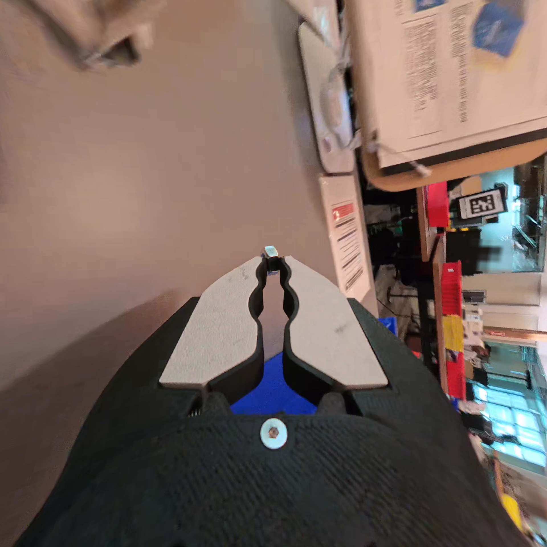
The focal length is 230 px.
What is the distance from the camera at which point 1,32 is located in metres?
0.124

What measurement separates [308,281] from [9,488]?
0.611ft

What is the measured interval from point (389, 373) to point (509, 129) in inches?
15.96

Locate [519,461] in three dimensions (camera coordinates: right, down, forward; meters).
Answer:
(5.219, 3.987, 4.863)

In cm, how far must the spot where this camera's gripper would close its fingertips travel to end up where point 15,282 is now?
14.1

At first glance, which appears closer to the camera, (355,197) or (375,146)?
(375,146)

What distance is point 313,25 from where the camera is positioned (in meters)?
0.395

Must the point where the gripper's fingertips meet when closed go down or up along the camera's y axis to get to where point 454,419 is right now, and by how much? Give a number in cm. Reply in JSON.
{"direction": "down", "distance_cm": 4.4}

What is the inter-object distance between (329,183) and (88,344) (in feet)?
1.372

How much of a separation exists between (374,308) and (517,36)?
1.693 ft

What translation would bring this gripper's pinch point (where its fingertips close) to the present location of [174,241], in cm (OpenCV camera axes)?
(-8.4, -1.9, 4.9)

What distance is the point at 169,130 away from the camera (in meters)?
0.194

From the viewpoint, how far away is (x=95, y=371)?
0.148m

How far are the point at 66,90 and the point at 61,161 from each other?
1.84 inches

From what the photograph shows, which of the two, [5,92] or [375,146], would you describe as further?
[375,146]

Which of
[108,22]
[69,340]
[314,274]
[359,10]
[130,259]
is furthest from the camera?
[359,10]

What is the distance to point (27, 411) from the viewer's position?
0.124 meters

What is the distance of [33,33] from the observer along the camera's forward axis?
0.436 ft

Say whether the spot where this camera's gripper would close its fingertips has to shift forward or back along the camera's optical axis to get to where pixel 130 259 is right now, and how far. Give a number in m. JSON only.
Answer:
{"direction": "forward", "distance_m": 0.023}

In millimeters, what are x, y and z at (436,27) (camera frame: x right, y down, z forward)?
(192, -291, 271)

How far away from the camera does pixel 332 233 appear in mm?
431

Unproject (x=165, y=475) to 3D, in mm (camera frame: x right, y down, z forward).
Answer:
(-21, 39, 44)

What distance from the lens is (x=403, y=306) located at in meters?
4.320

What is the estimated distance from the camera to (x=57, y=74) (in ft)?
0.461

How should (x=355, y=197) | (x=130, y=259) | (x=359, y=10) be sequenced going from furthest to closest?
1. (x=355, y=197)
2. (x=359, y=10)
3. (x=130, y=259)

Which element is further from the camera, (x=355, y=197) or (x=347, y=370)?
(x=355, y=197)

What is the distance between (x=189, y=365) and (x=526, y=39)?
1.569 feet
